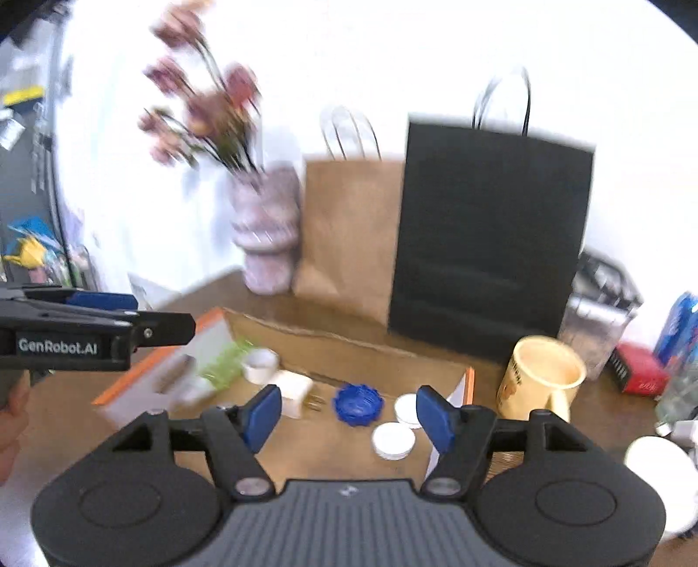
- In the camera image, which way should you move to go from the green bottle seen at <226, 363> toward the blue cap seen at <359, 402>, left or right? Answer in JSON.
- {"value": "right"}
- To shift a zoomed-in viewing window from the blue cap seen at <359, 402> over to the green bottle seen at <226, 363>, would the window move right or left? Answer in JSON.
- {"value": "left"}
